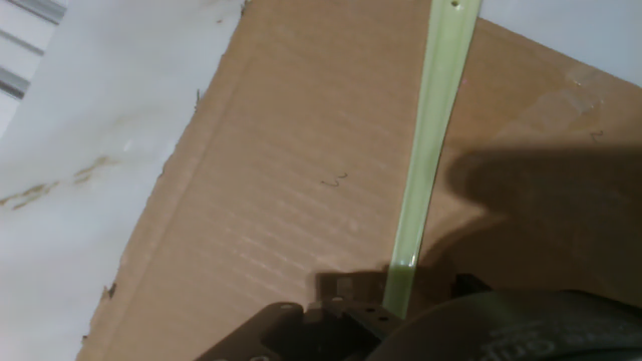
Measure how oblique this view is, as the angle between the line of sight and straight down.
7°

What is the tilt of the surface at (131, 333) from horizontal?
1°

